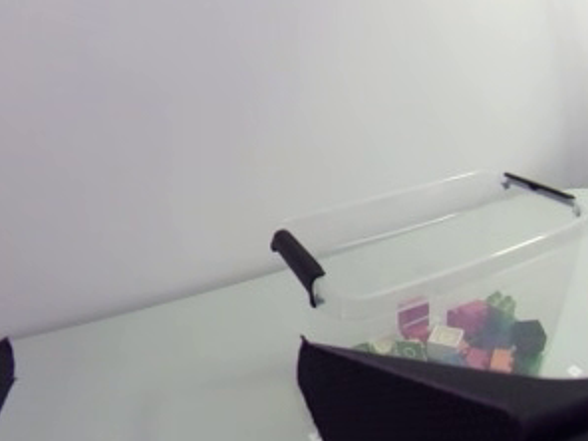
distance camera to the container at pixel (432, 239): 0.50 m.
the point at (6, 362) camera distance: 0.08 m.
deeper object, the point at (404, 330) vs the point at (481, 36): The point at (481, 36).
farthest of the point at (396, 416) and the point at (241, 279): The point at (241, 279).
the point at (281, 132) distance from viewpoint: 0.72 m.
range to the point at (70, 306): 0.65 m.
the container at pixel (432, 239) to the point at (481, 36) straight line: 0.57 m.
